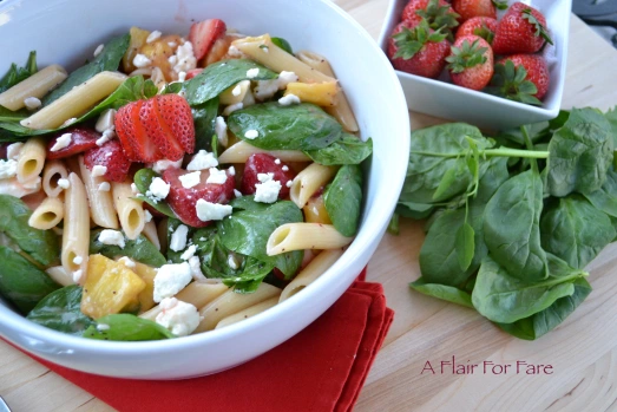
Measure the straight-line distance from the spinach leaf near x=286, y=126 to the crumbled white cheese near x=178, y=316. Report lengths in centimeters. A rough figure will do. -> Straight line: 10 cm.
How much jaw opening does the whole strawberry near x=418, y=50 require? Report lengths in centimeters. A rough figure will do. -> roughly 3 cm
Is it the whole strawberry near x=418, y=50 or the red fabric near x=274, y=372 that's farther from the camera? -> Looks like the whole strawberry.
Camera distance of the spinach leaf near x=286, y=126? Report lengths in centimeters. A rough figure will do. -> The camera is 44 cm from the spinach leaf near x=286, y=126.
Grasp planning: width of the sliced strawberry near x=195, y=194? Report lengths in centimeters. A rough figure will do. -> 3 cm or so.
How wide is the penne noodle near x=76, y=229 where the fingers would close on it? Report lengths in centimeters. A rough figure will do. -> 1 cm wide.
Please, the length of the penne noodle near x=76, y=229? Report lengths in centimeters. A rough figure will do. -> Looks like 5 cm.
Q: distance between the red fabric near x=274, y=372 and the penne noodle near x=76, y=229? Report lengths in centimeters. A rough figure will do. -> They're about 11 cm apart.
